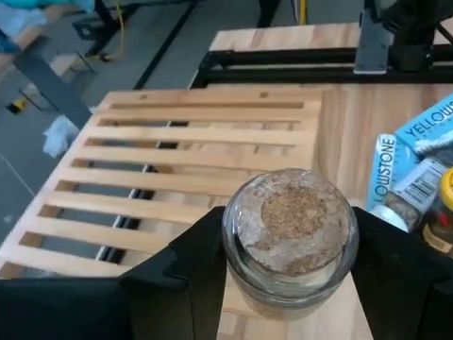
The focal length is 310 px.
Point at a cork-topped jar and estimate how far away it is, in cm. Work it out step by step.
Position in the image: (292, 235)
Edge pixels: (251, 179), (327, 297)
Size in pixels = √((327 − 251)² + (297 − 179)²) = 140 px
Real size ≈ 4.4 cm
Distance from the camera = focal length × real size ÷ size in pixels = 310 × 4.4 ÷ 140 = 9.7 cm
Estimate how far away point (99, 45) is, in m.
2.626
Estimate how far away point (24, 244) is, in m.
0.269
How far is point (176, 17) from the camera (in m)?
2.677
